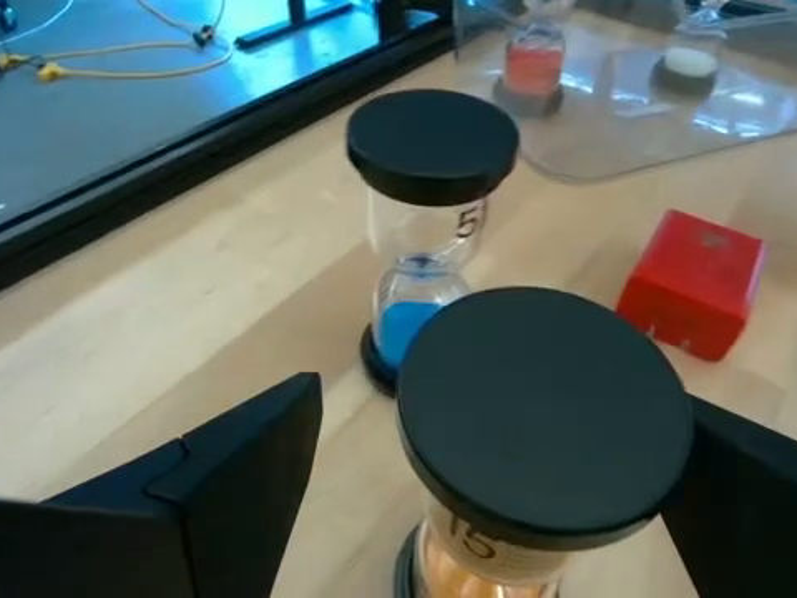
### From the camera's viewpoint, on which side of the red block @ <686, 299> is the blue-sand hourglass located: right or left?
Left.

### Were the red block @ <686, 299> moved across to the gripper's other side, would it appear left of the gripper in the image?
Yes.

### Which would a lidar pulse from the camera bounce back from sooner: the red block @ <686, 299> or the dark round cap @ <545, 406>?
The dark round cap.

